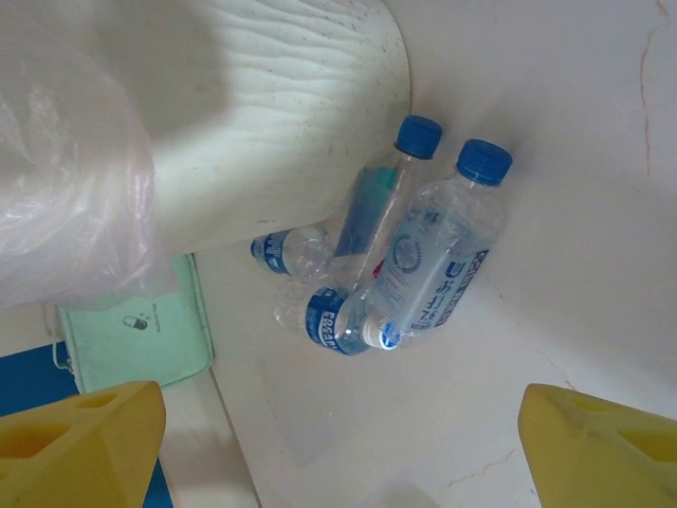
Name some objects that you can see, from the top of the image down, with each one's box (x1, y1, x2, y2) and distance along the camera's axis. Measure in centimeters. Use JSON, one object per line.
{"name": "translucent plastic bag", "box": [0, 8, 173, 307], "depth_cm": 19.3}
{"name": "clear plastic water bottle", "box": [330, 115, 442, 293], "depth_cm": 31.7}
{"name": "clear plastic water bottle", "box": [366, 140, 512, 335], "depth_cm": 27.1}
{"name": "clear plastic water bottle", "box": [251, 223, 334, 280], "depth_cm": 40.5}
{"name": "mint green pouch", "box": [58, 255, 213, 393], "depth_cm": 74.9}
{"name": "clear plastic water bottle", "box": [274, 280, 397, 356], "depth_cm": 39.4}

